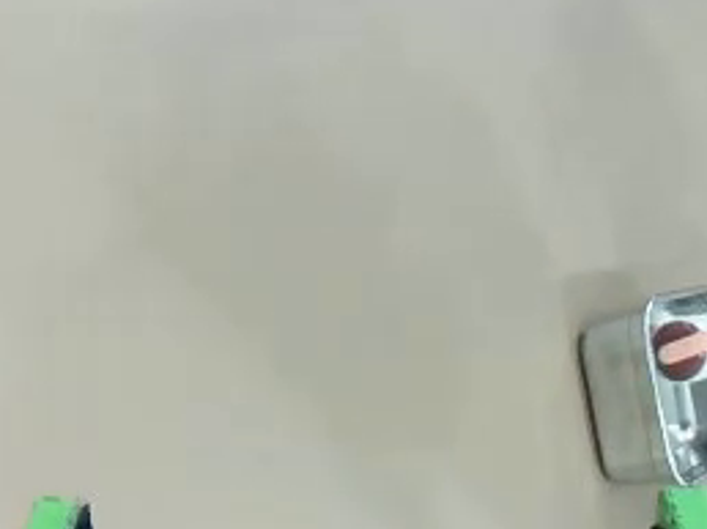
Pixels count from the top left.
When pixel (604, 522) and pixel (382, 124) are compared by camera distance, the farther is pixel (604, 522).
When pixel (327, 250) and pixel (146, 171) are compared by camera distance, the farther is pixel (327, 250).
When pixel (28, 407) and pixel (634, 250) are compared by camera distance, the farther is pixel (634, 250).
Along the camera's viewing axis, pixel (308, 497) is 43 cm out.
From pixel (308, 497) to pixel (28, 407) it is 14 cm.
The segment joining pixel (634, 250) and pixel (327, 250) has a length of 35 cm.
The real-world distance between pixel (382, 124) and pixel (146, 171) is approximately 17 cm.
